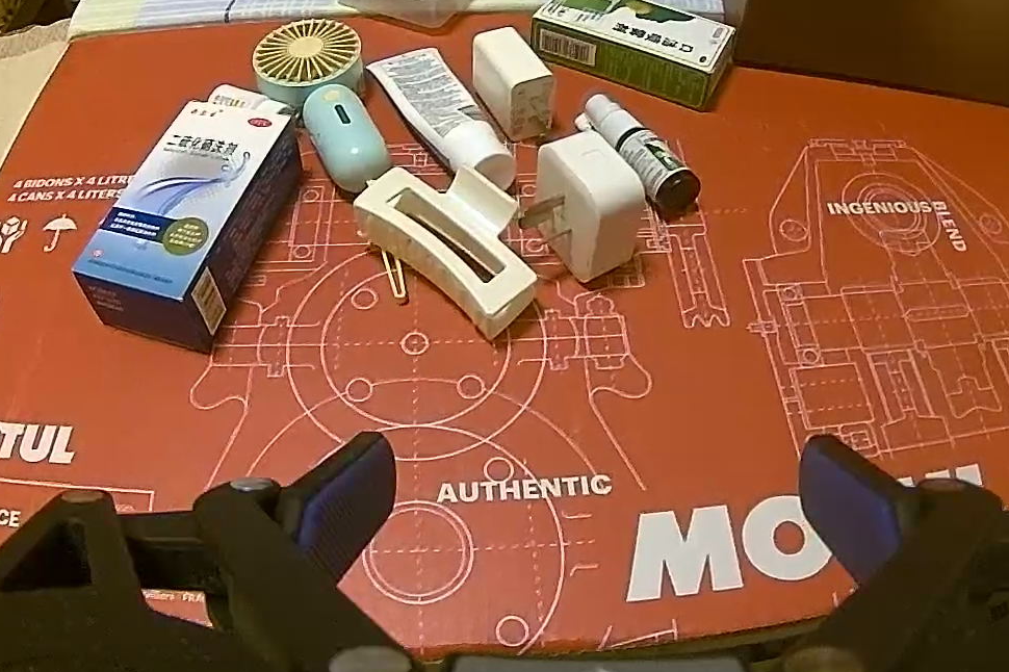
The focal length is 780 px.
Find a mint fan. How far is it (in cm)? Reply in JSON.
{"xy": [308, 63], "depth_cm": 39.4}
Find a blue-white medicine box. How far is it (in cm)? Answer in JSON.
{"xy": [188, 220], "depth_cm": 30.9}
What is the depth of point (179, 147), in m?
0.337
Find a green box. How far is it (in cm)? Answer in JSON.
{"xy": [631, 41], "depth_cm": 44.4}
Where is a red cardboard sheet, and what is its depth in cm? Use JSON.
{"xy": [621, 387], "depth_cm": 33.0}
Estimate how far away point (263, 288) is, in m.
0.340
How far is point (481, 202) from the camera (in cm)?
34.2
